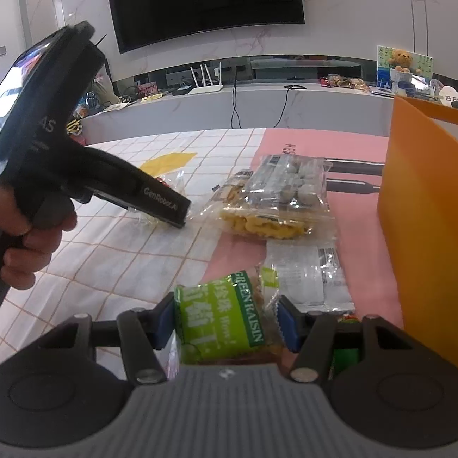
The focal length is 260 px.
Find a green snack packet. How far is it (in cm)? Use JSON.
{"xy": [216, 315], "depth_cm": 10.9}
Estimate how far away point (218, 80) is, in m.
1.38
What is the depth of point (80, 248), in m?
0.24
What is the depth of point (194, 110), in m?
1.37
